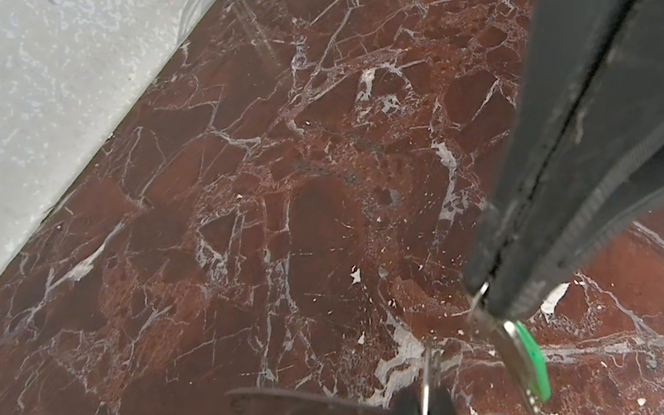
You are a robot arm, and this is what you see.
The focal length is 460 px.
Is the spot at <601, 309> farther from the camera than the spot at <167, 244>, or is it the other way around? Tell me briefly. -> The spot at <167, 244> is the farther one.
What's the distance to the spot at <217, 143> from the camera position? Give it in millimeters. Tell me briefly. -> It's about 564 millimeters away.
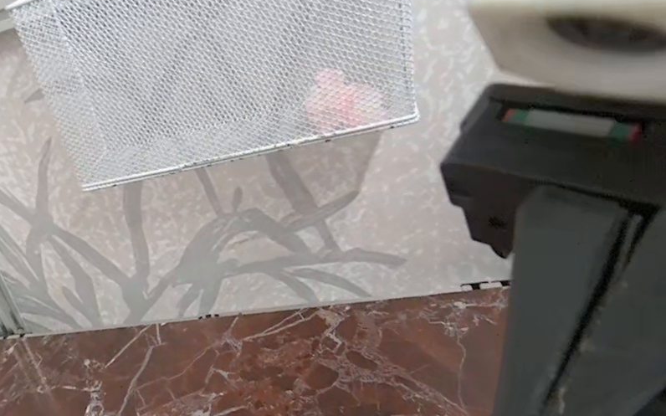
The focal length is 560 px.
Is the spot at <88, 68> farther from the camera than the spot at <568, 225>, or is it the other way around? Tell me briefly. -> The spot at <88, 68> is the farther one.
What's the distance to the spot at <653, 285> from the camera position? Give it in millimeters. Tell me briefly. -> It's about 129 millimeters away.
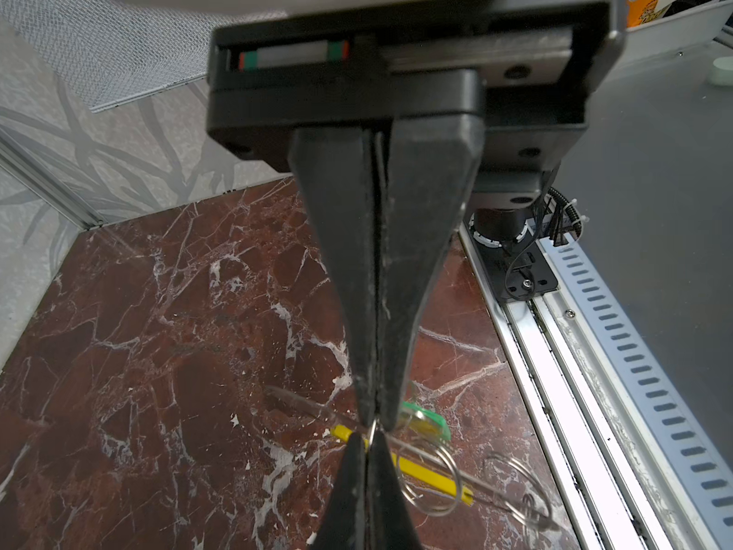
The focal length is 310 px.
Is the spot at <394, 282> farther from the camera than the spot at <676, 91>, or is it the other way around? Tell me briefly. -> The spot at <676, 91> is the farther one.
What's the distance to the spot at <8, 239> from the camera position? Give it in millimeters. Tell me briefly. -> It's about 547 millimeters away.
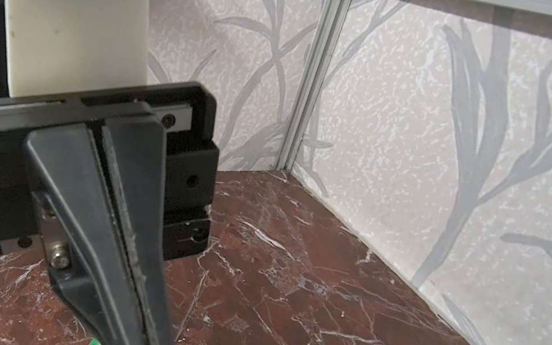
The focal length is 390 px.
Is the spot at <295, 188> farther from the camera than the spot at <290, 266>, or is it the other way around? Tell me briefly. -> The spot at <295, 188> is the farther one.
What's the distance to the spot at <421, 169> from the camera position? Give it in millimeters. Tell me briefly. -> It's about 746 millimeters away.
